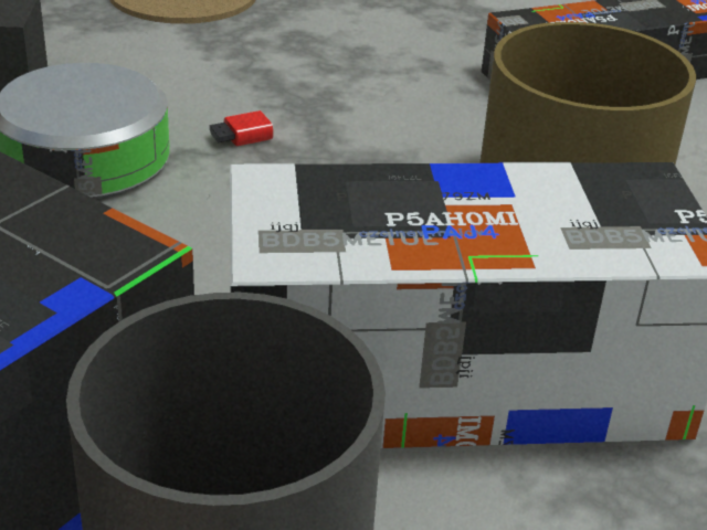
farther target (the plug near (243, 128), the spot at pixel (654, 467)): the plug near (243, 128)
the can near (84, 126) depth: 54.1 cm
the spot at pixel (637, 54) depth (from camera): 56.0 cm
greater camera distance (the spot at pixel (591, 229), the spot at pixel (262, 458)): the spot at pixel (591, 229)
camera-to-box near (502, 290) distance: 38.8 cm
